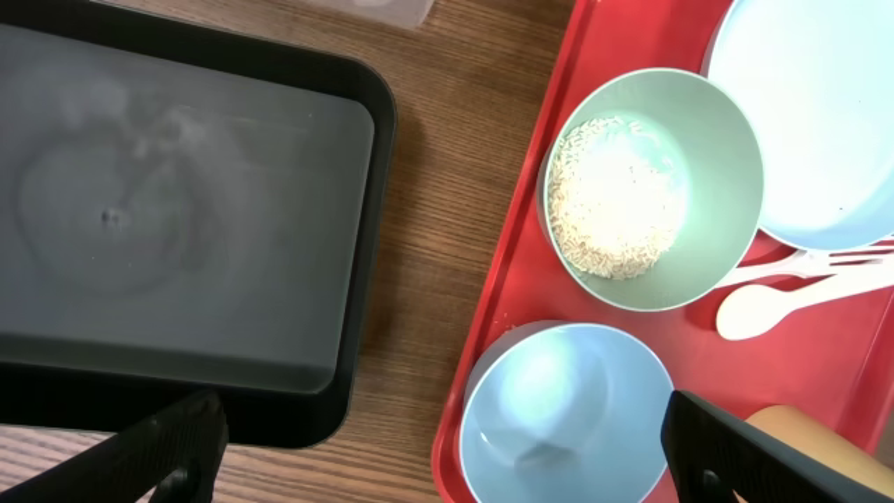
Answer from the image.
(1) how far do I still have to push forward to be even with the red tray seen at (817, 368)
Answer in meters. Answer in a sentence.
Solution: In the gripper's forward direction, the gap from the tips to the red tray seen at (817, 368) measures 0.173 m.
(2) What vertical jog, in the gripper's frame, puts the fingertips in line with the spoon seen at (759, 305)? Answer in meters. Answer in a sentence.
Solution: The gripper's vertical error to the spoon seen at (759, 305), expressed in its own frame, is 0.083 m down.
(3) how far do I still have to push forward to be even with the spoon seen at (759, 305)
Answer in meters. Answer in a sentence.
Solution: In the gripper's forward direction, the gap from the tips to the spoon seen at (759, 305) measures 0.171 m.
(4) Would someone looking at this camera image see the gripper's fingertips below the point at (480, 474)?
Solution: No.
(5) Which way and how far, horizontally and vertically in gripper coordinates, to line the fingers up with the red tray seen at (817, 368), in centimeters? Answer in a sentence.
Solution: Aligning the claw with the red tray seen at (817, 368) in the gripper's frame takes 25.6 cm to the right and 13.6 cm down.
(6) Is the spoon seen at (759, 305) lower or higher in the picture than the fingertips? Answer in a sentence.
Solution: The spoon seen at (759, 305) is higher in the picture.
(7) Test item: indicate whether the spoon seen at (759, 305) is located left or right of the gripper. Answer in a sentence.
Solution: The spoon seen at (759, 305) is positioned to the gripper's right.
